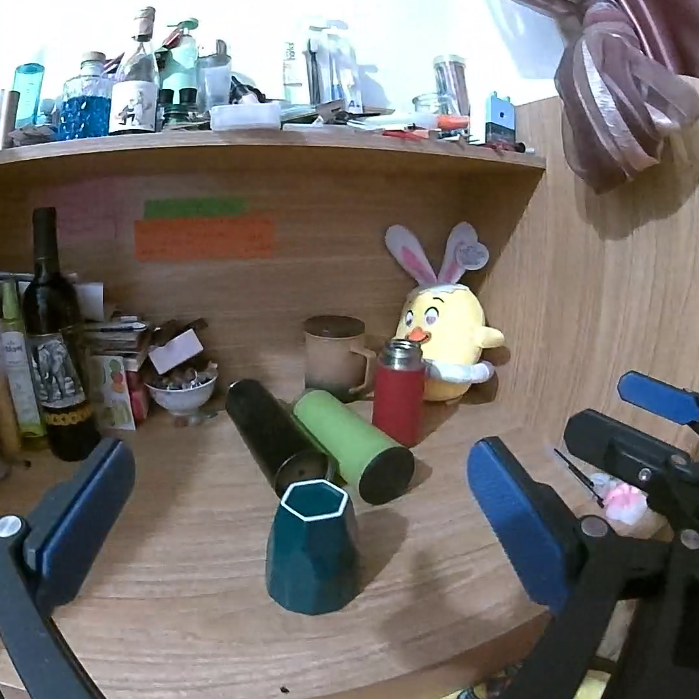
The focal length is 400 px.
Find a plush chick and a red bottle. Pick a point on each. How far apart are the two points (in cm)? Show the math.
Plush chick: pixel (441, 318), depth ≈ 54.9 cm
Red bottle: pixel (401, 371), depth ≈ 44.2 cm
Difference across the image ≈ 10.8 cm
Depth difference = 54.9 − 44.2 = 10.7 cm
Distance = √(difference across the image² + depth difference²) = √(10.8² + 10.7²) = 15.2 cm
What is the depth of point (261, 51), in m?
0.529
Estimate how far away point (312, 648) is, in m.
0.211
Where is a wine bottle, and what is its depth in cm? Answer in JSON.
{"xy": [48, 303], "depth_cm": 37.2}
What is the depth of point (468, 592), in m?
0.248
